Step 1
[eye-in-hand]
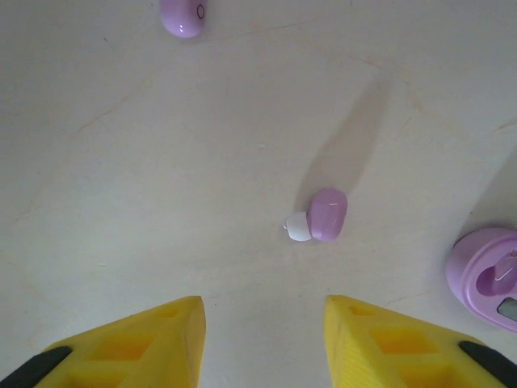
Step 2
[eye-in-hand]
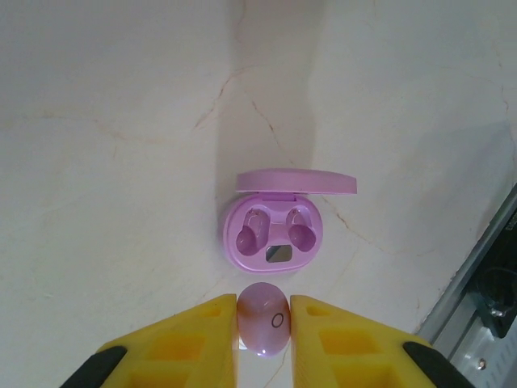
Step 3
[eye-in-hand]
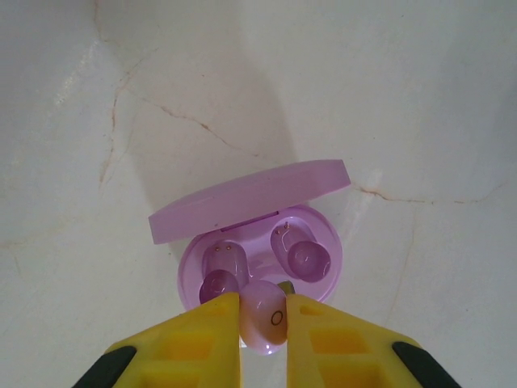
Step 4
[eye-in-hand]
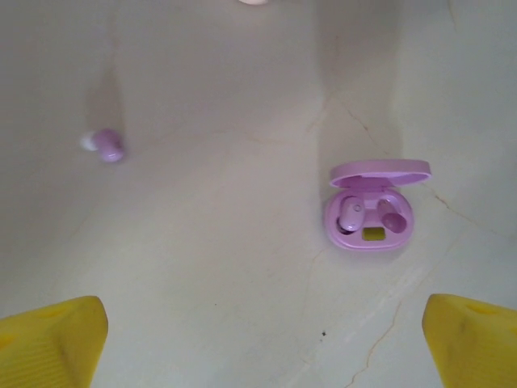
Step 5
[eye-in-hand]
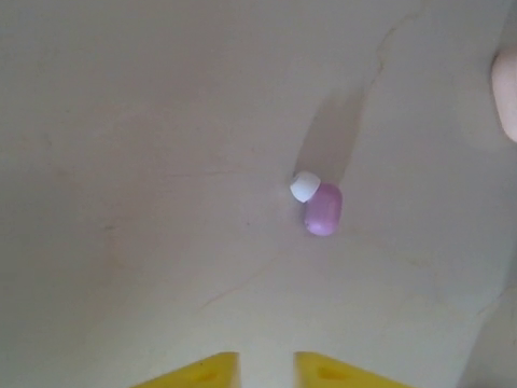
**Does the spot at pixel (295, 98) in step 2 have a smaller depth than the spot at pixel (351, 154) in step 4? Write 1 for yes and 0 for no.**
1

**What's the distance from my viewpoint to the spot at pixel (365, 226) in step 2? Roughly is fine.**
22 centimeters

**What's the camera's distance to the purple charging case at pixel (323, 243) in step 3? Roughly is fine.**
12 centimeters

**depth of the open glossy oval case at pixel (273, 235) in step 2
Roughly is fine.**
16 centimeters

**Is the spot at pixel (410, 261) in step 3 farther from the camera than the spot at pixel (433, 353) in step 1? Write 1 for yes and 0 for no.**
1

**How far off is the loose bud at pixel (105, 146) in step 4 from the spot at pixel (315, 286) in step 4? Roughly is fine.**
16 centimeters

